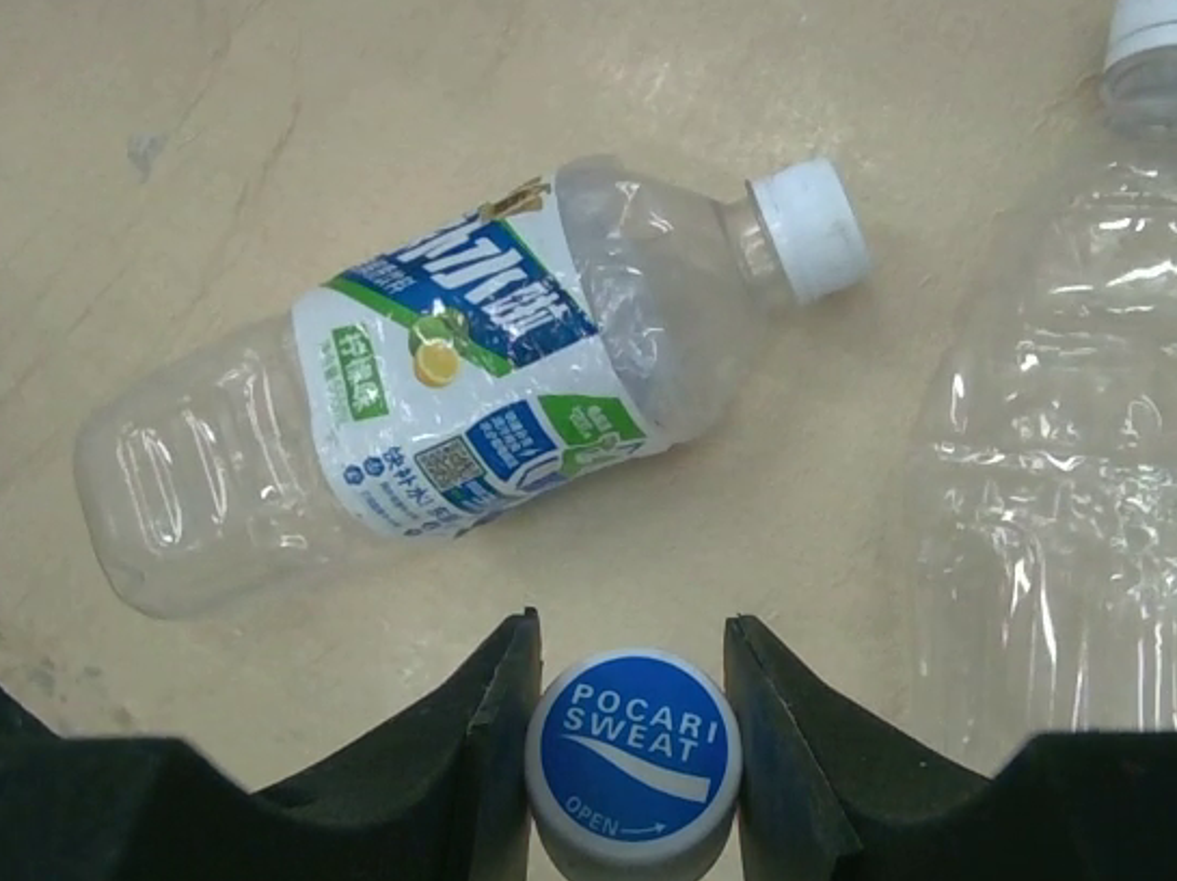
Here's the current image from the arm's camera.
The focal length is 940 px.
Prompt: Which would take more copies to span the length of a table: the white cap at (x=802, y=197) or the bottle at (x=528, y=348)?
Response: The white cap

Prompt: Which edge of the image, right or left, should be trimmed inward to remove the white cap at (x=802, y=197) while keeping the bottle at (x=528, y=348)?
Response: Right

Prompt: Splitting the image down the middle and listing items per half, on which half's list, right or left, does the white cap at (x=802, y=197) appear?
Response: Right

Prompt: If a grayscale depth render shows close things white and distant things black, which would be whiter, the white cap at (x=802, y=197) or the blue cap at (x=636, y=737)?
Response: The blue cap

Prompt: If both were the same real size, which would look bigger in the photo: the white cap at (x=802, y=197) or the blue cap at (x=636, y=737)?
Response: The blue cap

